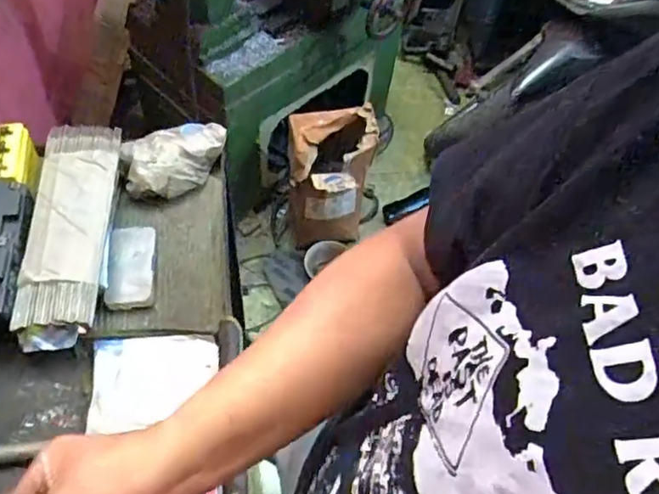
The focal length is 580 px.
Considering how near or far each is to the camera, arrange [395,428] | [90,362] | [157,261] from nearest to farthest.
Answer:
[395,428] → [90,362] → [157,261]

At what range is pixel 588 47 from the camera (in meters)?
1.413

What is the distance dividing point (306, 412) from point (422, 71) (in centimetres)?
182.1

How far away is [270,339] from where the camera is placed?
1.395 feet

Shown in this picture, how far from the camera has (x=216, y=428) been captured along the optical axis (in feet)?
1.259

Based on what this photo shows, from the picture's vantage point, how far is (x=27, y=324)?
0.714 m

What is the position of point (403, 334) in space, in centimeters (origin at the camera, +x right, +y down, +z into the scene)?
(5.3, 6.3, 43.2)

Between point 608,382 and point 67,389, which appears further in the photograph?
point 67,389

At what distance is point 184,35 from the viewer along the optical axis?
54.60 inches

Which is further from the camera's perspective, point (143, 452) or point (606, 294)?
point (143, 452)

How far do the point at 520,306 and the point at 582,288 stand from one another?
3.3 centimetres

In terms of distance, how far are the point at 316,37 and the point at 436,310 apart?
3.953 feet

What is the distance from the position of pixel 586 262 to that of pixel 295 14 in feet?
4.127

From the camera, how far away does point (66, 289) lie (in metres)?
0.734

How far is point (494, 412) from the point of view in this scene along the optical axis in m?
0.275

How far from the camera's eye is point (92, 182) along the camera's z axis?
84.6 centimetres

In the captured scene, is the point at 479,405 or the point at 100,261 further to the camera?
the point at 100,261

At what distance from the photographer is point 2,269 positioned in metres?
0.724

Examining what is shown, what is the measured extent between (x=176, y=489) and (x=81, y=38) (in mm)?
1564

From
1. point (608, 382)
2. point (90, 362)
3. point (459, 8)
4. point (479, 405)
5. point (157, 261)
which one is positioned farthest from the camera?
point (459, 8)

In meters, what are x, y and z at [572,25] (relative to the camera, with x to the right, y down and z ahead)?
(0.578, -0.531, 1.413)

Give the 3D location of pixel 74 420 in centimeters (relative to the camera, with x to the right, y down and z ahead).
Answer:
(-32.6, 22.1, 73.5)

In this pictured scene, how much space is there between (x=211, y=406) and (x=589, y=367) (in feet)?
0.790
